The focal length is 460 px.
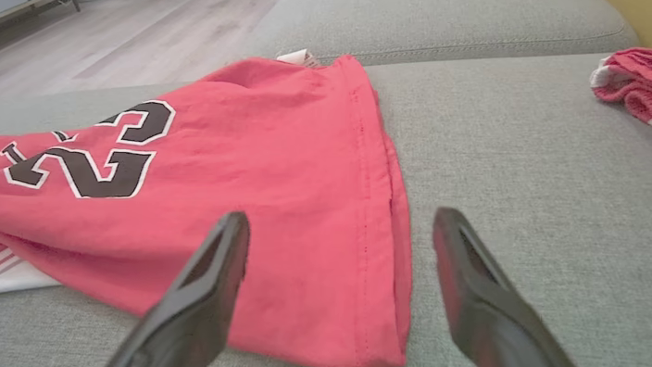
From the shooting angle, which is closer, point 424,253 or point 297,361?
point 297,361

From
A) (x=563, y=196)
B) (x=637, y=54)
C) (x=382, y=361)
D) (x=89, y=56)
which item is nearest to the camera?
(x=382, y=361)

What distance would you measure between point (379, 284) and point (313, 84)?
0.228 metres

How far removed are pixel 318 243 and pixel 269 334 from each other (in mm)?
53

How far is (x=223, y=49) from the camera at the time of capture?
1812 millimetres

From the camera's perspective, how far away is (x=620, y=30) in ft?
1.872

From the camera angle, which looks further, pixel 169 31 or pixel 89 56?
pixel 169 31

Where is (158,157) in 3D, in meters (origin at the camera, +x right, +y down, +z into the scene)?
(-0.102, -0.016, 0.282)

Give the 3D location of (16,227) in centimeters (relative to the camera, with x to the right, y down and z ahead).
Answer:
(-15.4, 2.2, 22.6)

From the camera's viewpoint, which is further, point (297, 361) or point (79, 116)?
point (79, 116)

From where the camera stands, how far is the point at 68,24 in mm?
2593

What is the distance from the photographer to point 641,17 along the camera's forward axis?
603mm

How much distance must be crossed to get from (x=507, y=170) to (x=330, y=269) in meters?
0.122

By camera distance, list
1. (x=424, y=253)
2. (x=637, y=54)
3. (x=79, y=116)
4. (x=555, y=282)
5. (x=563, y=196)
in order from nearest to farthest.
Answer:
(x=555, y=282) → (x=424, y=253) → (x=563, y=196) → (x=637, y=54) → (x=79, y=116)

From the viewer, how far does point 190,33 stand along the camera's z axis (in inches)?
82.33

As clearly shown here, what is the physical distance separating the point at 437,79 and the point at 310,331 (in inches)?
10.59

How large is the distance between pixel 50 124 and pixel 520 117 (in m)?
0.390

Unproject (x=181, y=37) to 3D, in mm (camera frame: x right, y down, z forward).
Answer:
(-649, -655, 2058)

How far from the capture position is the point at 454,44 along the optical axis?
0.585m

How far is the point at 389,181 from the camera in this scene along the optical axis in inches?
9.86

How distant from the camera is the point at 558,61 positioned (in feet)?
1.302

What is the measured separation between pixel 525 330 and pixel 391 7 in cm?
65.0

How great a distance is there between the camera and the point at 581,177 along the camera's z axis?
0.804 feet
